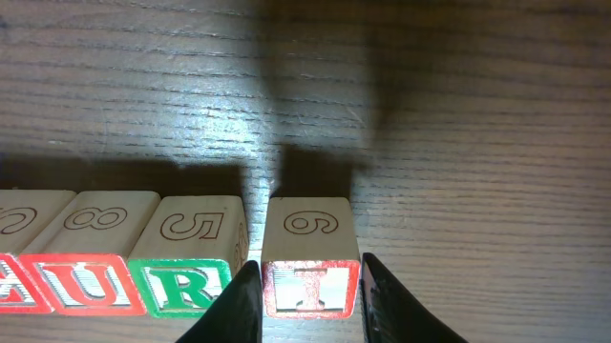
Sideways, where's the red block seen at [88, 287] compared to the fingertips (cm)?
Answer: left by 6.6 cm
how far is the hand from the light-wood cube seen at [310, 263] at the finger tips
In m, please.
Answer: 0.009 m
